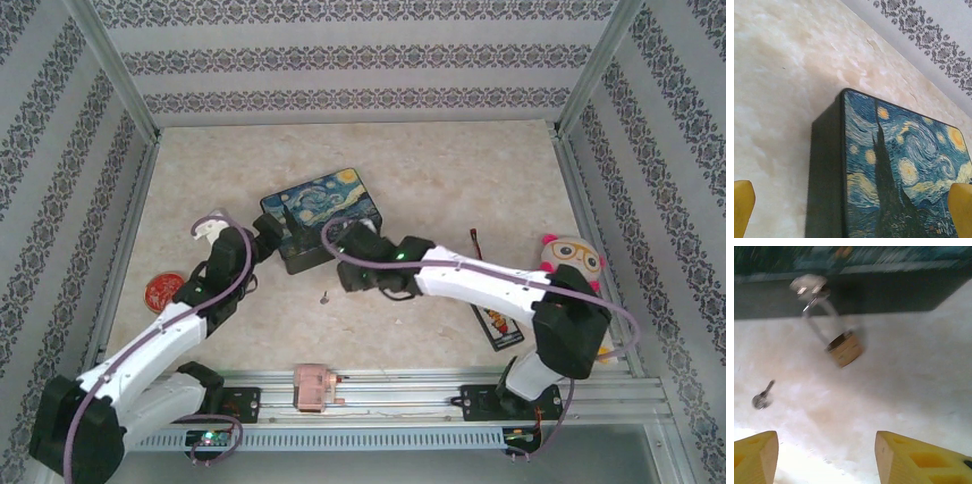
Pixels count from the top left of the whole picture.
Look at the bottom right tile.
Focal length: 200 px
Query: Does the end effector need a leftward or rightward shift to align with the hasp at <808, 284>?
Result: left
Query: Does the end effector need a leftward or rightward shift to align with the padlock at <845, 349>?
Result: right
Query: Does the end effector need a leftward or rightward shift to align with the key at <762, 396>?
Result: left
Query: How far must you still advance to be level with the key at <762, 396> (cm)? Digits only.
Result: 10.6
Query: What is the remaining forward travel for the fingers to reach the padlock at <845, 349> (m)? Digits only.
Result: 0.102
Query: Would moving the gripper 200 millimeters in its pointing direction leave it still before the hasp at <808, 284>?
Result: no
